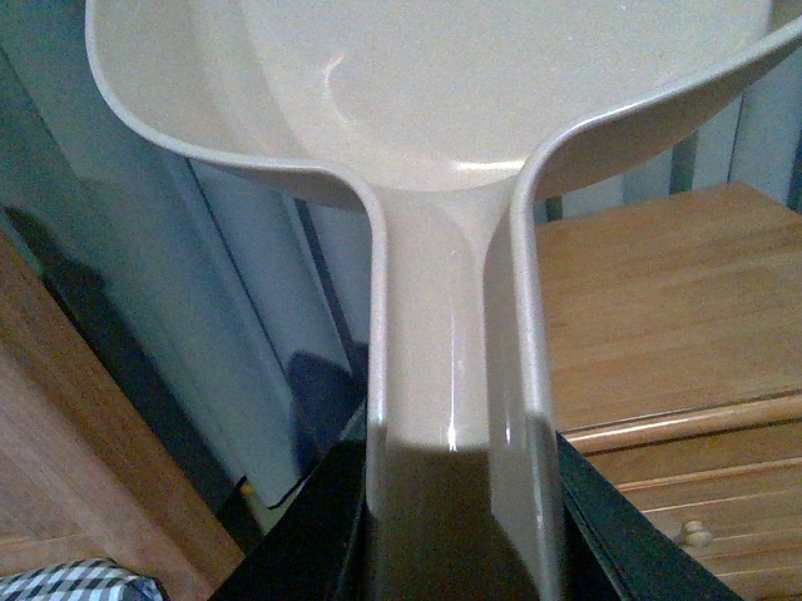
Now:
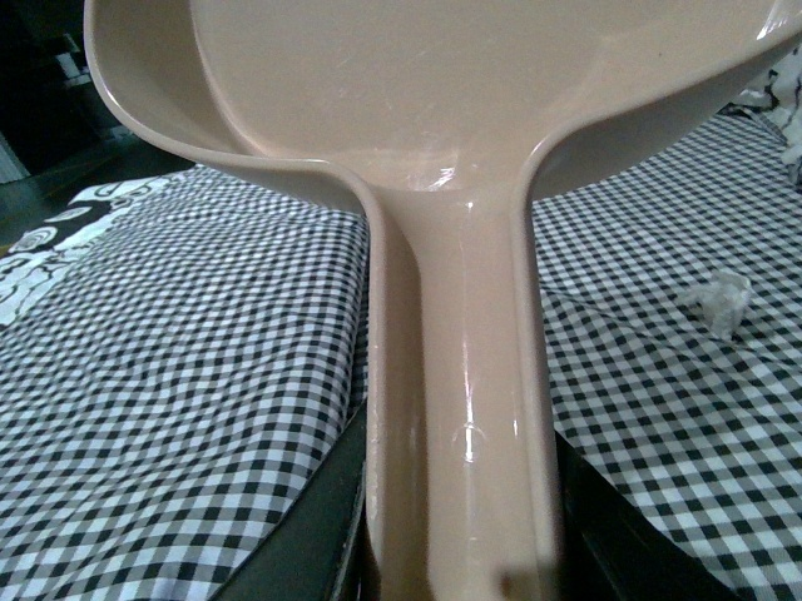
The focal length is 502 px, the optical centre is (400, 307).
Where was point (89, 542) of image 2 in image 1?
on the gripper
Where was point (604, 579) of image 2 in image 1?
on the gripper
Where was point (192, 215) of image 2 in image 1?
hidden
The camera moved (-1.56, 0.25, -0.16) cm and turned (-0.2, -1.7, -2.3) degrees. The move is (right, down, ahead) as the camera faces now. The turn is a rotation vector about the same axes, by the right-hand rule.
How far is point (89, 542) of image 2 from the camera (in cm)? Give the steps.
Match in image 1: it moves with the camera, so can't triangulate
Estimated depth ≈ 6.3 cm
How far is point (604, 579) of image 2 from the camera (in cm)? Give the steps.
Match in image 1: it moves with the camera, so can't triangulate
Estimated depth ≈ 6.2 cm
